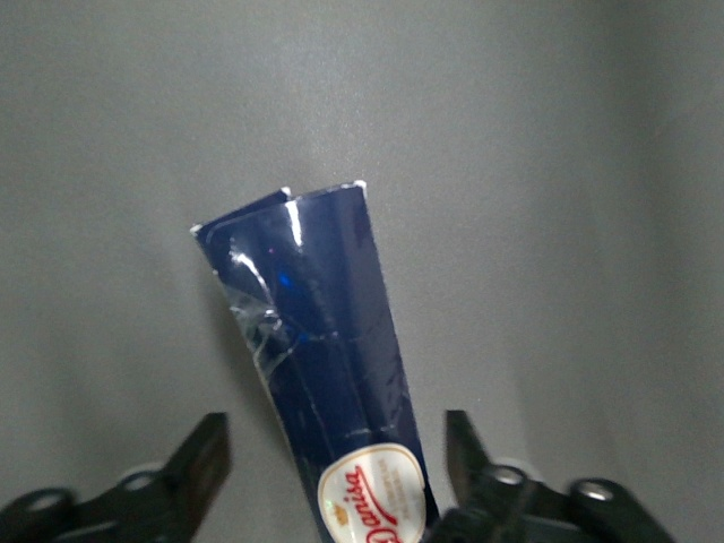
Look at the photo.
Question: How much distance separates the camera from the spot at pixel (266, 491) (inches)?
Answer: 8.9

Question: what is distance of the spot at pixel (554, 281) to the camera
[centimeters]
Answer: 27.8

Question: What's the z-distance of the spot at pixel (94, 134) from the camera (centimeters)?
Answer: 19.5

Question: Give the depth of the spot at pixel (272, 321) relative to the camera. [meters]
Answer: 0.107

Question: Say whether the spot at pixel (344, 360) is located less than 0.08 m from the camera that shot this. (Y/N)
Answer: N

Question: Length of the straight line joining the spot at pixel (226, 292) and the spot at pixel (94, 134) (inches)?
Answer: 5.8

